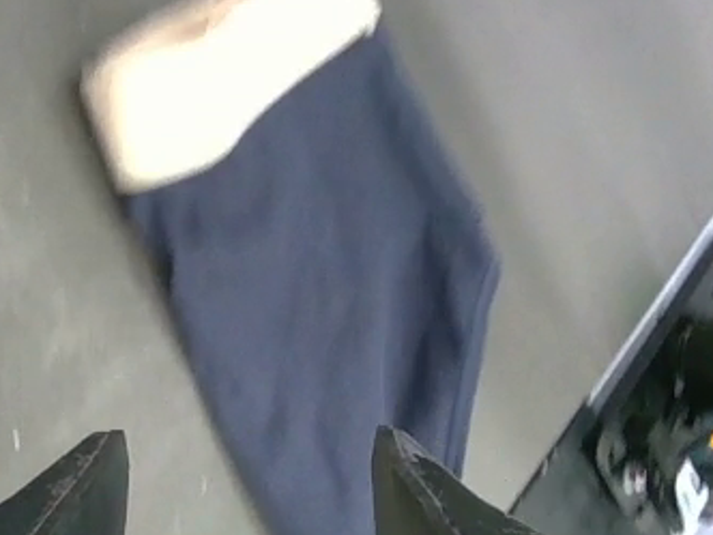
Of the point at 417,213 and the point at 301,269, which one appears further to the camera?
the point at 417,213

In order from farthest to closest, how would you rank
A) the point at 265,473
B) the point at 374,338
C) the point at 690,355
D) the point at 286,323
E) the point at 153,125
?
the point at 690,355, the point at 374,338, the point at 286,323, the point at 265,473, the point at 153,125

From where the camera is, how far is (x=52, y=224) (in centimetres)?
26.5

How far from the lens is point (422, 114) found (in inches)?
14.47

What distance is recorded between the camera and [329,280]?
0.340 m

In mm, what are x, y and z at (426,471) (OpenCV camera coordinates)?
(10, 29, 121)

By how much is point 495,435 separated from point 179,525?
0.576 ft

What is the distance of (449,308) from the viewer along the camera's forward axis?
35.6 centimetres

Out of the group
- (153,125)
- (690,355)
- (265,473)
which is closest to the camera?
(153,125)

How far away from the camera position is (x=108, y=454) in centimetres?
12.6

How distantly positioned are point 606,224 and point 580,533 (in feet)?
0.544

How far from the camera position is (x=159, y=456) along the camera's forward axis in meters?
0.284

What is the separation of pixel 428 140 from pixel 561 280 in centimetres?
12.6

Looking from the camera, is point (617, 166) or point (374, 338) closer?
point (374, 338)

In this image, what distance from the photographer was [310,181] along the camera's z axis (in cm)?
33.8

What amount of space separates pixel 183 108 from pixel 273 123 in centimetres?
4.4

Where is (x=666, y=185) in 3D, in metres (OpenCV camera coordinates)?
(0.180, -0.046, 0.526)

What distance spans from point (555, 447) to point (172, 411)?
22.6 centimetres

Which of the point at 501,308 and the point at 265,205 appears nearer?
the point at 265,205

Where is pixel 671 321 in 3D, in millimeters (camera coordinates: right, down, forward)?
(177, 32, 505)

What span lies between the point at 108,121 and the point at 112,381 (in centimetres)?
8.6

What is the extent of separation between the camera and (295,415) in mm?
318

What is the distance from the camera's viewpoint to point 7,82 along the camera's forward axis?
259mm
